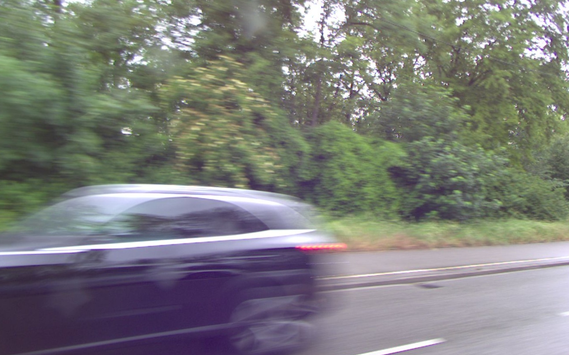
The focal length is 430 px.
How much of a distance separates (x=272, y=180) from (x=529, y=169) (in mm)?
20305

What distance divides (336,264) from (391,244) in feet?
29.0

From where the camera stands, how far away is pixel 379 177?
55.1 feet

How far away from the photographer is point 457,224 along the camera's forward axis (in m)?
15.6

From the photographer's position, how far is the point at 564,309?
20.9 ft

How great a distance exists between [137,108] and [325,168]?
8.17 metres

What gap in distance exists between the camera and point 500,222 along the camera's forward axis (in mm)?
17560

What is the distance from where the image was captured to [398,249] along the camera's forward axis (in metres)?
12.6

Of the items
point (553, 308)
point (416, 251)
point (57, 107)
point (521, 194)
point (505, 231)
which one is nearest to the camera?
point (553, 308)

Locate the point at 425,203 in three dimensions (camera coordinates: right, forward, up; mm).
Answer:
(5515, 16550, -974)

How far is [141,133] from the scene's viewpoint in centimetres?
1373

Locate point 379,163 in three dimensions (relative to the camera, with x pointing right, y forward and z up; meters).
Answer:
(3.79, 16.92, 0.51)

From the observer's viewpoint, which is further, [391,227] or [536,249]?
[536,249]

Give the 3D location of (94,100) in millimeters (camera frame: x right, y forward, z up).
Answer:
(-5716, 13088, 2221)

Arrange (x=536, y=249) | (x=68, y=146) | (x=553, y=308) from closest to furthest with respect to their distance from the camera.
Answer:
(x=553, y=308), (x=68, y=146), (x=536, y=249)

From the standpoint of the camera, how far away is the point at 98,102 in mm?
11213

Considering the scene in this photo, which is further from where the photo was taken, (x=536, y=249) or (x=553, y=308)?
(x=536, y=249)

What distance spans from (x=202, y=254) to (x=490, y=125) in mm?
23534

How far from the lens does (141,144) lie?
13572 millimetres

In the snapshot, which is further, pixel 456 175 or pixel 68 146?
pixel 456 175

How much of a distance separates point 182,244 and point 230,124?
10614 millimetres

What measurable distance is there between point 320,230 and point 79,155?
25.7 ft

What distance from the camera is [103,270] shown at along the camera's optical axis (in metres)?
3.39
